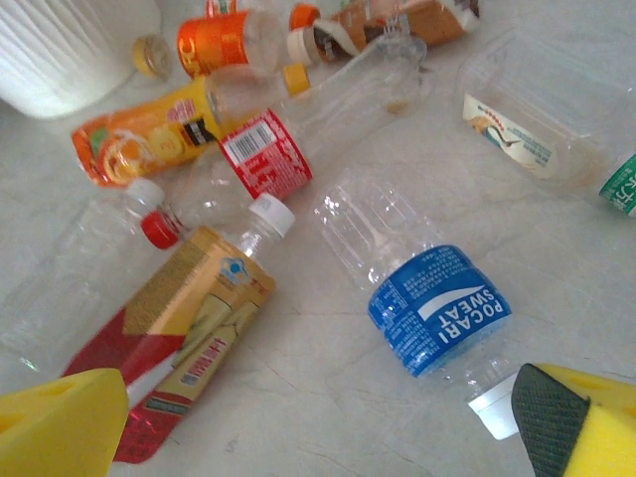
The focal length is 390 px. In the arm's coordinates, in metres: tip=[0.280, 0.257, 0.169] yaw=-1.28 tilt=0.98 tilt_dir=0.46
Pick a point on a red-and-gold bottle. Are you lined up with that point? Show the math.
Red-and-gold bottle: pixel (189, 338)
Where the gripper would land, going straight down: (386, 425)
Error right in the picture ≈ -0.102 m
Error up in the picture ≈ 0.044 m
Picture right, in the arm's axes = (cos(yaw), sin(yaw)) = (cos(-1.28), sin(-1.28)) = (0.287, -0.958)
Picture up, in the arm's axes = (-sin(yaw), cos(yaw)) = (0.958, 0.287)
Move = error right × picture right + error up × picture up = -0.102 × (0.287, -0.958) + 0.044 × (0.958, 0.287) = (0.013, 0.110) m
Target = tip + move = (0.280, 0.257) + (0.013, 0.110) = (0.293, 0.367) m
Distance to move = √(0.013² + 0.110²) = 0.111 m
Lined up (within 0.02 m)? 0.111 ≥ 0.02, so no
